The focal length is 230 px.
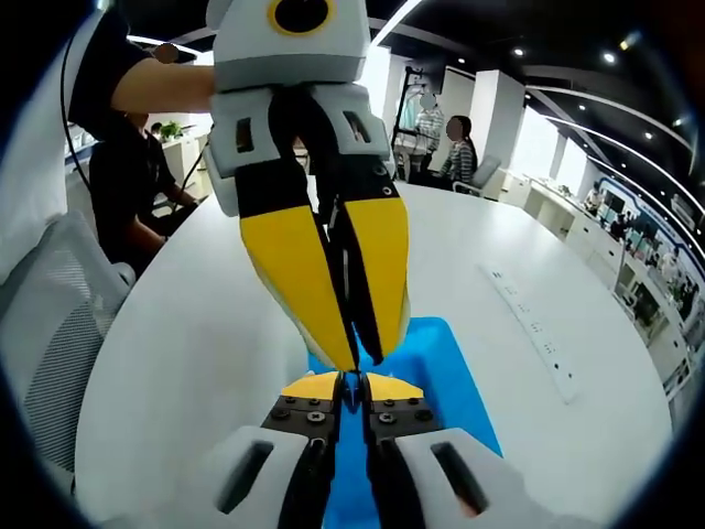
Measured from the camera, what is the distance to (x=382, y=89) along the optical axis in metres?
3.187

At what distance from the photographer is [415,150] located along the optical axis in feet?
6.415

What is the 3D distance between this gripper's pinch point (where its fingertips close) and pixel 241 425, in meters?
0.117

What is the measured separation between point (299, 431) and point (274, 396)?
0.134 m

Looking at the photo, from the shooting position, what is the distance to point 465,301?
301 mm

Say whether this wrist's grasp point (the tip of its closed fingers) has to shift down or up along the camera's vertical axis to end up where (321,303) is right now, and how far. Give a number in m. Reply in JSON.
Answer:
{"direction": "up", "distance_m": 0.053}

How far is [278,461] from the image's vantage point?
43 mm

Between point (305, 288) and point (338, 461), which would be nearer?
point (305, 288)

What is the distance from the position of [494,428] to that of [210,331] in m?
0.307

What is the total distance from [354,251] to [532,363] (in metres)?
0.304

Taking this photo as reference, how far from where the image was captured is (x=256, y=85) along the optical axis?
80 millimetres

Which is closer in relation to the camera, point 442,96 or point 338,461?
point 338,461

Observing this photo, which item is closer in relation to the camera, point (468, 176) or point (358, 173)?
point (358, 173)

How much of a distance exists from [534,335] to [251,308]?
387 millimetres

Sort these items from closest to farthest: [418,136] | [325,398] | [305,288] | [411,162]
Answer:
[305,288]
[325,398]
[418,136]
[411,162]

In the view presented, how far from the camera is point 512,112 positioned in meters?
2.704

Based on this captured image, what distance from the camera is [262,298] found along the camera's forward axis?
0.261 metres

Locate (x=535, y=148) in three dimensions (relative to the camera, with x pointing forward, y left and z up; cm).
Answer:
(335.9, -393.0, 262.2)

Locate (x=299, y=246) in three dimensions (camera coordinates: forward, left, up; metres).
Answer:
(0.062, 0.015, 0.006)

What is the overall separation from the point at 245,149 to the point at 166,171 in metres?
1.036

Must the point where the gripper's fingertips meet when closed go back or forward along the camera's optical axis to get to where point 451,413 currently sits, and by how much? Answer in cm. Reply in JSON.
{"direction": "forward", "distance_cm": 3.3}

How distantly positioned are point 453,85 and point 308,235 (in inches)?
194.81

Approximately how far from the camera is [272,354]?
205 millimetres

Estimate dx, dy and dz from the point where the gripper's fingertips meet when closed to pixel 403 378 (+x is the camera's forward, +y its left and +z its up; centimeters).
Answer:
(7.4, -4.3, -4.1)

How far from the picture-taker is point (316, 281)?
0.201 feet

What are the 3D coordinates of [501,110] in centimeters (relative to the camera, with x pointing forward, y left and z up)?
(270.4, -254.8, 273.9)

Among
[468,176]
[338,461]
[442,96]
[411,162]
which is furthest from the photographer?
[442,96]
